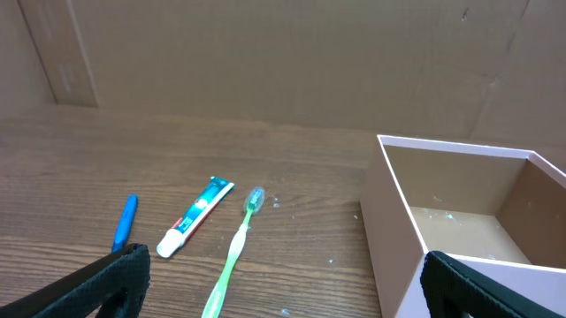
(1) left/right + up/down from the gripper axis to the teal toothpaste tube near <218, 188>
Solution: Aligning the claw with the teal toothpaste tube near <218, 188> in the gripper's frame takes 8.9 cm left and 13.4 cm down.
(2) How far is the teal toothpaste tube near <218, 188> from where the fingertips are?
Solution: About 30.8 cm from the teal toothpaste tube near <218, 188>.
